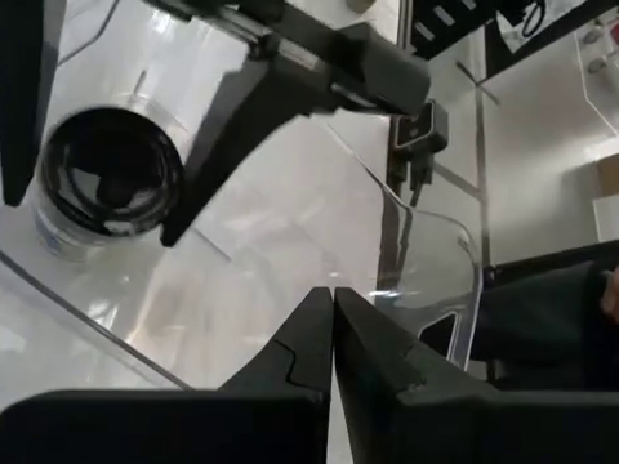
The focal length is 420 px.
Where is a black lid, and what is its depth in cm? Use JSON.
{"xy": [111, 163], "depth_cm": 14.4}
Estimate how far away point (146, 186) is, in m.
0.148
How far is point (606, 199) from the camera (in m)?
2.978
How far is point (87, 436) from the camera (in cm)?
3.4
